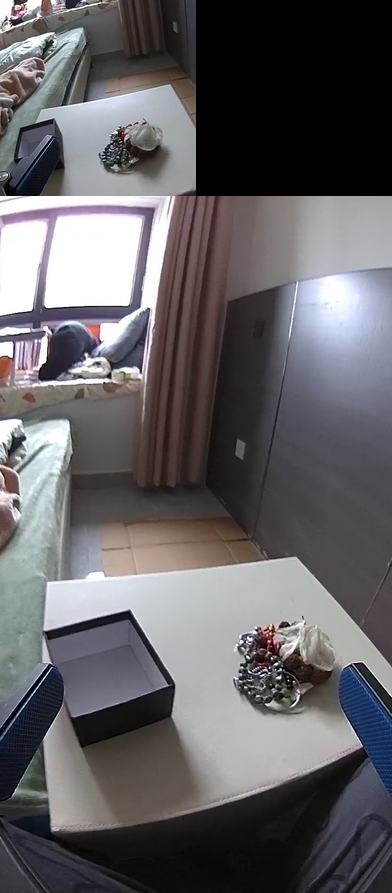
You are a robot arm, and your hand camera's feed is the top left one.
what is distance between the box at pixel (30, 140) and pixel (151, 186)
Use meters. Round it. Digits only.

0.3

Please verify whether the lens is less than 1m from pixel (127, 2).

nope

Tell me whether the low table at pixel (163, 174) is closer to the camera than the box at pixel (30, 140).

yep

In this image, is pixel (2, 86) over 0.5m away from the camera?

yep

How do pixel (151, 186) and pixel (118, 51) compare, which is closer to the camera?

pixel (151, 186)

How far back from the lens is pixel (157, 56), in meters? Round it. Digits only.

1.8

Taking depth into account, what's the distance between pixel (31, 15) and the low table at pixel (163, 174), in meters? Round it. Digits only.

2.5

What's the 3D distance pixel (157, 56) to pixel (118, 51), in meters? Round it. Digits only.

0.4

